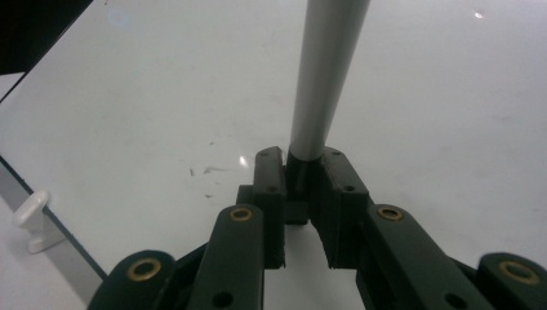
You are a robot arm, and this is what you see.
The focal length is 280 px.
viewer distance to pixel [50, 131]: 18.9 centimetres.
nearer the camera, pixel [216, 127] or pixel [472, 111]: Pixel [472, 111].
nearer of pixel [302, 258] and pixel [93, 218]: Pixel [302, 258].
pixel [416, 164] z distance from camera: 11.3 centimetres.
pixel [50, 131] distance from pixel [472, 111]: 24.5 centimetres.
pixel [511, 224] observed depth: 9.6 centimetres.
